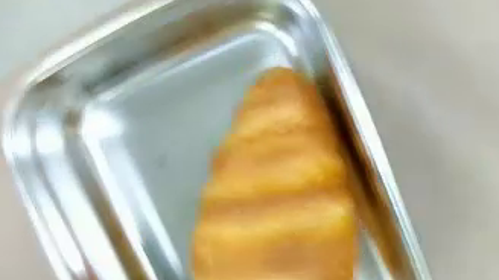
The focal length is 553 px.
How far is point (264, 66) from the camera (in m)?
0.23
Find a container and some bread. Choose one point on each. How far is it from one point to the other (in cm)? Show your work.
Container: at (60, 110), depth ≈ 21.5 cm
Bread: at (276, 241), depth ≈ 20.2 cm
Offset across the image ≈ 10.5 cm
Depth offset = 21.5 − 20.2 = 1.3 cm
Total distance = √(offset across the image² + depth offset²) = √(10.5² + 1.3²) = 10.6 cm
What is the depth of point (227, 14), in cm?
20.7
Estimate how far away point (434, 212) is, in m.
0.24
